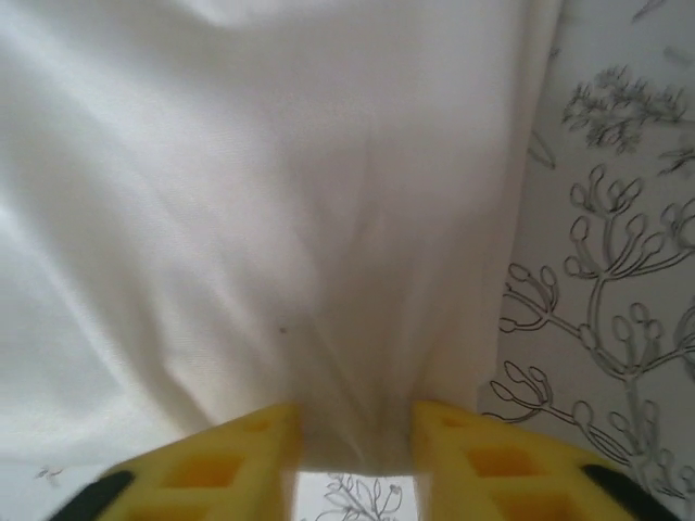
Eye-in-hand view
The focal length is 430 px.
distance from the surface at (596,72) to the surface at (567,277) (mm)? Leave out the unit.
46

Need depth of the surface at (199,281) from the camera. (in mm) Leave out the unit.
112

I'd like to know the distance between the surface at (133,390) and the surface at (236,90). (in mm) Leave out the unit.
87

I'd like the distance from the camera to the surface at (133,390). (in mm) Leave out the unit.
118

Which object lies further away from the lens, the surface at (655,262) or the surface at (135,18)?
surface at (135,18)

